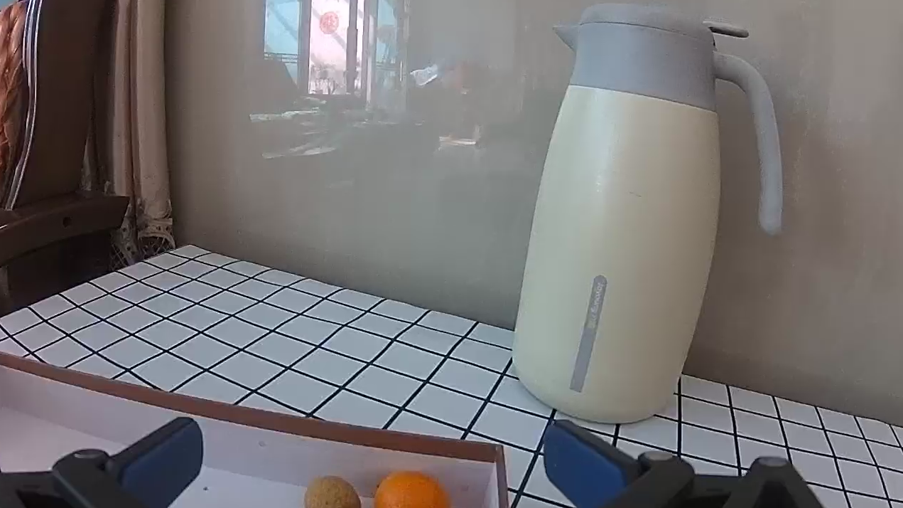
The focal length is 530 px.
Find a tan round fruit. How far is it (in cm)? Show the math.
Pixel: (332, 501)
Edge pixels: (304, 504), (361, 504)
Size in the image = 361 - 304 = 57 px
True size ~ 2.7 cm
Distance = focal length * true size / size in the image = 530 * 2.7 / 57 = 25.1 cm
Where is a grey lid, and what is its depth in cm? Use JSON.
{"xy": [644, 58], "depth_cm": 26.1}
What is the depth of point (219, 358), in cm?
40.0
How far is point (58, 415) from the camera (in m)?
0.288
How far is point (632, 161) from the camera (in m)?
0.280
